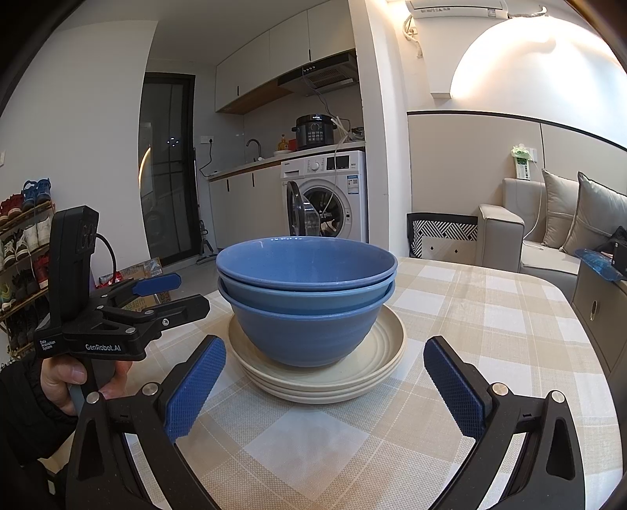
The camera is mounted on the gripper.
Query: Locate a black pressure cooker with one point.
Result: (314, 131)
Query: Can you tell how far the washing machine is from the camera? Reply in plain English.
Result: Maybe 1.43 m.
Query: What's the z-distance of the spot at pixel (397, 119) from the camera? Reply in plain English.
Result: Estimated at 1.29 m.
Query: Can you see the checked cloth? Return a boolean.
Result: True
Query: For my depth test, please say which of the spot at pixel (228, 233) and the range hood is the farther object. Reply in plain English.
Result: The spot at pixel (228, 233) is farther.
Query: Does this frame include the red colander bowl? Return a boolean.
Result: False
